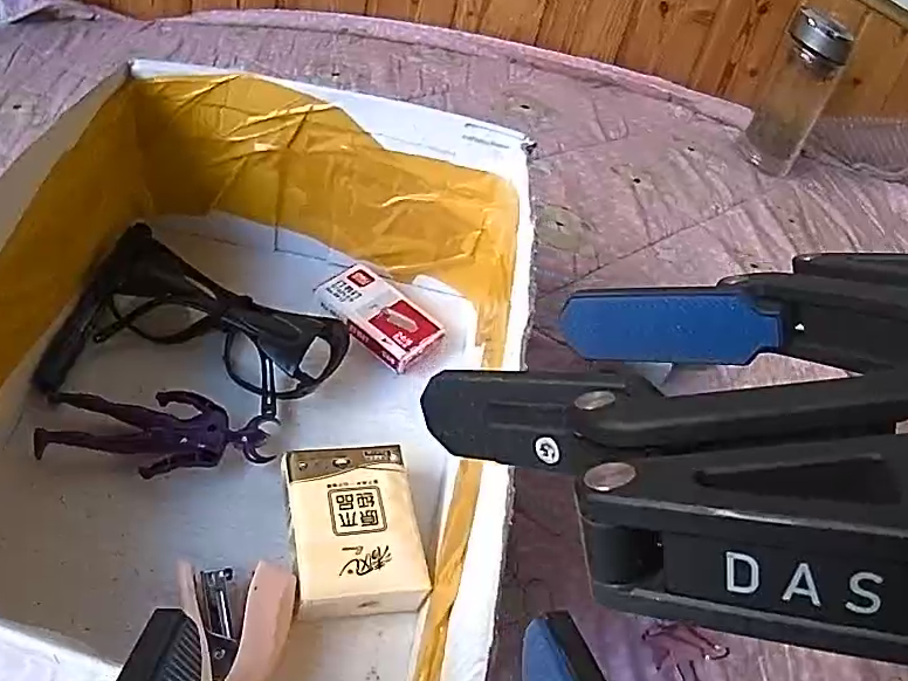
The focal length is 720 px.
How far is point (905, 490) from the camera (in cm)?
6.6
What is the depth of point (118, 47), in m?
0.60
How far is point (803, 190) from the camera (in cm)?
63.8
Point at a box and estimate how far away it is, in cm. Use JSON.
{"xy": [357, 545], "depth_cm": 30.1}
